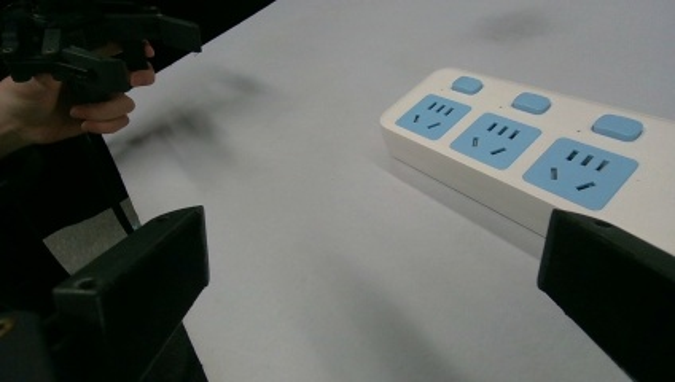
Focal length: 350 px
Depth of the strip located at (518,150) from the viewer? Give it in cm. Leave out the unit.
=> 17.3
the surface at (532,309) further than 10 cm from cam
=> yes
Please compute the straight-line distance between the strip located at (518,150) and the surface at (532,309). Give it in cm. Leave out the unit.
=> 7.6
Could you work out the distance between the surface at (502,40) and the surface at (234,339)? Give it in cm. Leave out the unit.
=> 30.1
